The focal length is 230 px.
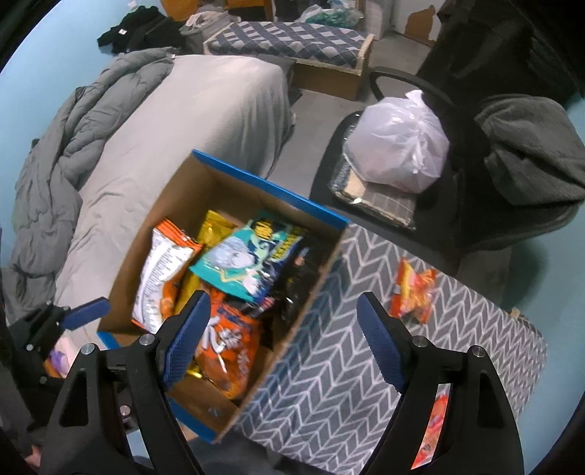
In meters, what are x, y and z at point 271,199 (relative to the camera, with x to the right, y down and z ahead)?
(-0.013, -0.045, 0.269)

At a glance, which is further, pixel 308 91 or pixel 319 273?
pixel 308 91

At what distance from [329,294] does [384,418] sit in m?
0.229

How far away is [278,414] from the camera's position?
10.26 inches

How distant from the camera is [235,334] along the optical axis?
20.9cm

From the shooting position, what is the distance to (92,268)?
0.656 metres

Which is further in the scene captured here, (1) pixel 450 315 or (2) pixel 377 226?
(2) pixel 377 226

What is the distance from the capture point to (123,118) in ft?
2.692

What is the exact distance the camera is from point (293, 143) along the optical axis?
46.04 inches

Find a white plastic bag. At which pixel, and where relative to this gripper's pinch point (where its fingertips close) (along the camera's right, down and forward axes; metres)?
(399, 146), offset (0.252, -0.235, 0.288)

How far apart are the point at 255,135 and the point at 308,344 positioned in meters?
0.871

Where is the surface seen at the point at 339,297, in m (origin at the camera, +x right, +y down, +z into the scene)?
(0.078, 0.082, 0.298)

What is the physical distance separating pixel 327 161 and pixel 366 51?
91.4 cm

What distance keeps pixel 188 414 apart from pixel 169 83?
4.273ft

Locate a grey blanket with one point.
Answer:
(534, 153)

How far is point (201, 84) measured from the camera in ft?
2.654

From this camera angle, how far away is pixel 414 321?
0.272m

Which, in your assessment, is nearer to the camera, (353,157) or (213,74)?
(353,157)

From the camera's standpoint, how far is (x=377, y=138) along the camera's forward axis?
16.90 inches
